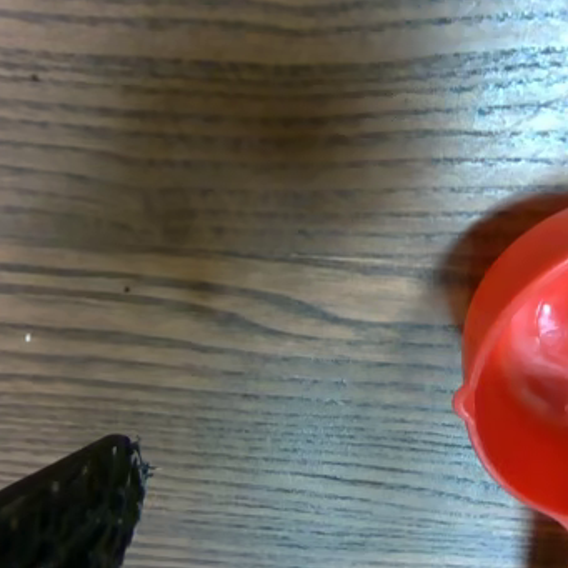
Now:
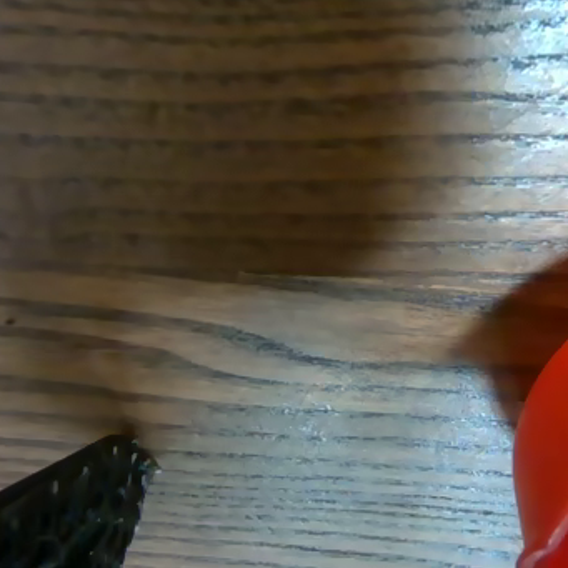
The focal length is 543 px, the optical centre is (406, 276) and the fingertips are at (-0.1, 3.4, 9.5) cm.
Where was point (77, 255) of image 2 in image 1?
[179, 242]
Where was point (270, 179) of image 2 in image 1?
[314, 188]
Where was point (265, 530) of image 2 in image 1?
[300, 461]
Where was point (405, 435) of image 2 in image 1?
[406, 380]
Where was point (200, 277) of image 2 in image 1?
[264, 257]
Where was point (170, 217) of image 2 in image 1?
[246, 215]
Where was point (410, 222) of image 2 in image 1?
[410, 218]
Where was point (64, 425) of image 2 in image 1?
[155, 371]
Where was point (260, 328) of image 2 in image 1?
[303, 296]
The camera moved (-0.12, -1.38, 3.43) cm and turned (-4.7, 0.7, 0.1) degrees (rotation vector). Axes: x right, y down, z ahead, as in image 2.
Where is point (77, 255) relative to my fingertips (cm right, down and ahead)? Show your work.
In image 1: (179, 242)
Lens distortion: small
With the camera's turn undone = (179, 242) rotated by (4.7, -0.7, -0.1) degrees = (169, 197)
Shift in x = 169 - 77 = 92 px
Pixels from centre = 169 - 406 = -237 px
Depth = (focal length * move right - pixels from centre * move ahead) / shift = (543 * (-0.12) - (-237) * 3.43) / 92 = (-65.16 - (-812.91)) / 92 = 747.75 / 92 = 8.1 cm
Right of the camera = (x - centre x) * depth / focal length = (77 - 406) * 8.1 / 543 = -4.9 cm
Down from the camera = (y - centre y) * depth / focal length = (255 - 276) * 8.1 / 543 = -0.3 cm
From the fingertips = (right, down, depth) - fingertips = (-4.9, -0.3, 8.1) - (-0.1, 3.4, 9.5) = (-4.8, -3.7, -1.4) cm
If I closed now, would that point be between the fingertips? no
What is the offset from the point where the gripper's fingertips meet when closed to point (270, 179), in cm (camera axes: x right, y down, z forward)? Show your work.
In image 1: (314, 188)
Lens distortion: small
With the camera's turn undone = (314, 188) rotated by (4.7, -0.7, -0.1) degrees = (305, 141)
Shift in y = 141 - 179 = -38 px
Pixels from centre = 141 - 276 = -135 px
Depth = (focal length * move down - pixels from centre * move ahead) / shift = (543 * (-1.38) - (-135) * 3.43) / (-38) = (-749.34 - (-463.05)) / (-38) = -286.29 / (-38) = 7.5 cm
Right of the camera = (x - centre x) * depth / focal length = (270 - 406) * 7.5 / 543 = -1.9 cm
Down from the camera = (y - centre y) * depth / focal length = (179 - 276) * 7.5 / 543 = -1.3 cm
From the fingertips = (right, down, depth) - fingertips = (-1.9, -1.3, 7.5) - (-0.1, 3.4, 9.5) = (-1.8, -4.7, -2.0) cm
If I closed now, would that point be between the fingertips? no
